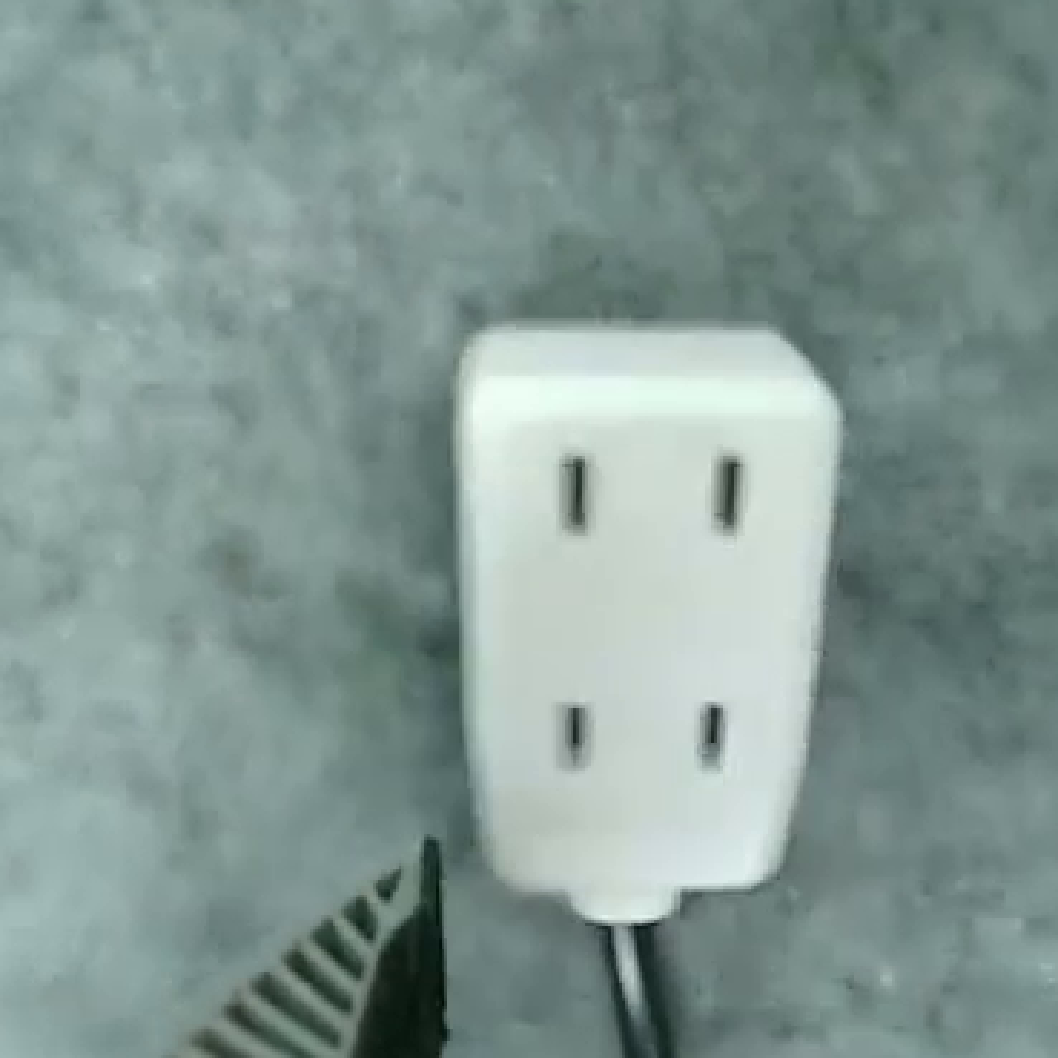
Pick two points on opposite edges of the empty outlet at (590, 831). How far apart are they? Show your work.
Actual size ≈ 2.8 cm
Endpoints: (477, 831), (789, 831)
Size in pixels = 789 − 477 = 312 px
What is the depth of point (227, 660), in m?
0.124
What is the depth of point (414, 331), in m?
0.107
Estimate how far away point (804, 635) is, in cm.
10.4
